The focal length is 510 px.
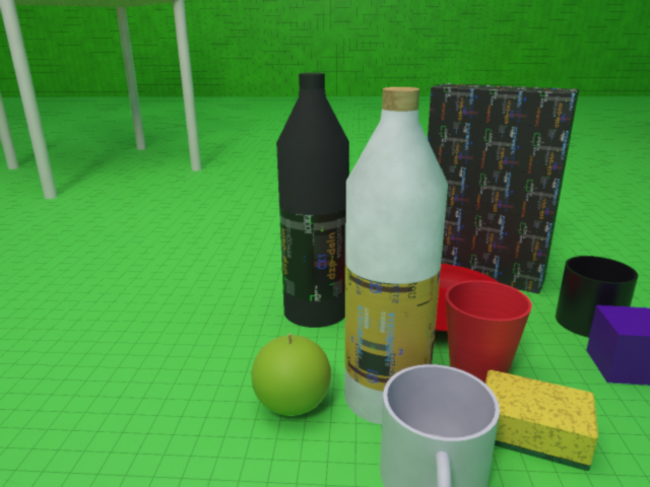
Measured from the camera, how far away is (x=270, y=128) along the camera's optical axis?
6.672ft

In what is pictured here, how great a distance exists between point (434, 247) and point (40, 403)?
43.3 centimetres

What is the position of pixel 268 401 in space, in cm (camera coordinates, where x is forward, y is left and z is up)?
(47.8, 5.3, -14.9)

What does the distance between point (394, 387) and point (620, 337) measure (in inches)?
10.42

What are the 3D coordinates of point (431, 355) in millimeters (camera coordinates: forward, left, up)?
(488, -103, -108)

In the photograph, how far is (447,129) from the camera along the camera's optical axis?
0.72 m

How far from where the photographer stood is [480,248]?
75.5 cm

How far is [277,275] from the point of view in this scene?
79.9cm

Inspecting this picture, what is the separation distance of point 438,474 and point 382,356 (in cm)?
12.7

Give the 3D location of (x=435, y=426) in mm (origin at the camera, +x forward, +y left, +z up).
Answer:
(472, -103, -171)

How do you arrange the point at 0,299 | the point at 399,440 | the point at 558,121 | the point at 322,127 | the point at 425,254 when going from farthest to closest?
the point at 0,299
the point at 558,121
the point at 322,127
the point at 425,254
the point at 399,440

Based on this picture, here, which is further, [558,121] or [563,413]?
[558,121]

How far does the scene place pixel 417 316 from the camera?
0.45 meters

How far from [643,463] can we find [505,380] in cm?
13.0

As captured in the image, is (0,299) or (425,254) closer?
(425,254)

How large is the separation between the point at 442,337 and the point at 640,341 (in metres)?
0.21

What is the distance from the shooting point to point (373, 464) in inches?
17.65

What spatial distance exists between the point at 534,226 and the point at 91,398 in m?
0.59

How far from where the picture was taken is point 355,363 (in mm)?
484

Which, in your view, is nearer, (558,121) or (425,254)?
(425,254)

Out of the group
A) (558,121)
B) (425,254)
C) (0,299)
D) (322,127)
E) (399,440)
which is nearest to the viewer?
(399,440)

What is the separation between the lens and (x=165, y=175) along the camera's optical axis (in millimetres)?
1373

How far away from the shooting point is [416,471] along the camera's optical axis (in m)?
0.39
